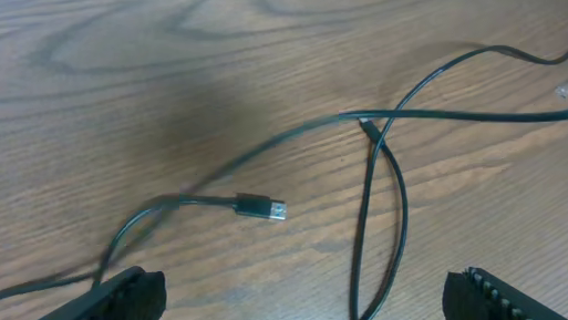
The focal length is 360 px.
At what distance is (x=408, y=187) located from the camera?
0.313 metres

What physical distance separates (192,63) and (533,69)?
355 mm

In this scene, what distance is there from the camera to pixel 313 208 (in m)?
0.299

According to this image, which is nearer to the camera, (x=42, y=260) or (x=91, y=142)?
(x=42, y=260)

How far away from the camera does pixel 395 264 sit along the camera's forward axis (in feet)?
0.948

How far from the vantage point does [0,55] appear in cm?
31.7

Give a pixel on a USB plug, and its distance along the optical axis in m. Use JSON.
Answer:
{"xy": [261, 208], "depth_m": 0.291}

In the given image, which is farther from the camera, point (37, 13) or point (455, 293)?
point (37, 13)

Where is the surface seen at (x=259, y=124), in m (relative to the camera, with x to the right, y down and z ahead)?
(-0.021, -0.031, 0.319)

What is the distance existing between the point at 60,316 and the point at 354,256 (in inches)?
9.74

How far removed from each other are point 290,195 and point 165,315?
0.129m

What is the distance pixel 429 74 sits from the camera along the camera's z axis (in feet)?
1.163

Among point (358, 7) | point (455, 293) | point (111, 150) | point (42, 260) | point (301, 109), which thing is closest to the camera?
point (455, 293)

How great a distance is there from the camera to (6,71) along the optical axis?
0.313 meters

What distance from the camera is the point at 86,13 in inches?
13.32

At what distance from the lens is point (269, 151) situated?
31.2 centimetres

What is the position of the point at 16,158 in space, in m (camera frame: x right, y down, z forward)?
(-0.208, -0.001, 0.290)
